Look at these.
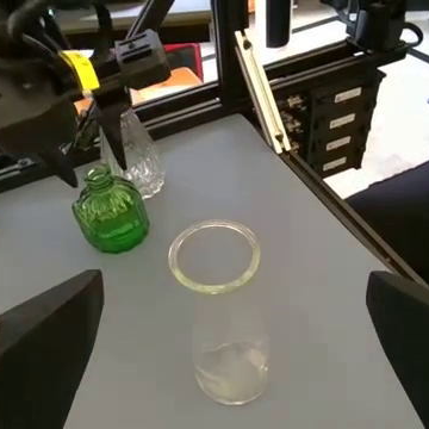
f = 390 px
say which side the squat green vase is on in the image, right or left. Left.
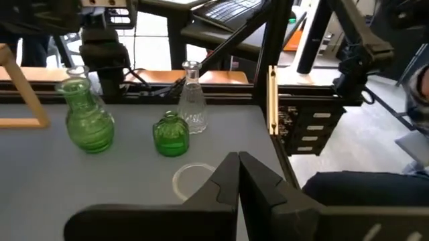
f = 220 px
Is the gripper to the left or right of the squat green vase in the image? Right.
